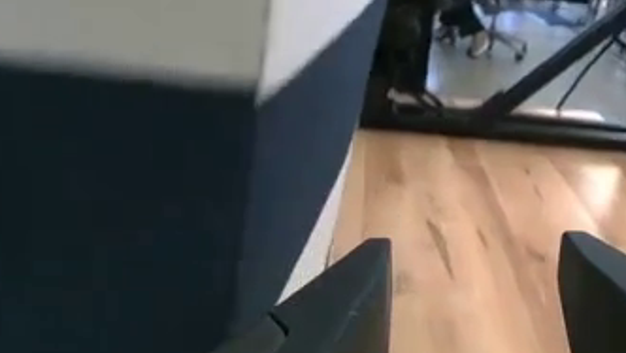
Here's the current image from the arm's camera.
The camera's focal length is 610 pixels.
Question: So how far away from us is the spot at column 398, row 338 in this picture? I need it in centimeters.
Answer: 37.0 cm

Question: So how far away from us is the spot at column 2, row 199 in this picture? I need it in centimeters.
Answer: 12.0 cm

Question: So how far away from us is the spot at column 223, row 27 in this picture? I need it in centimeters.
Answer: 9.7 cm

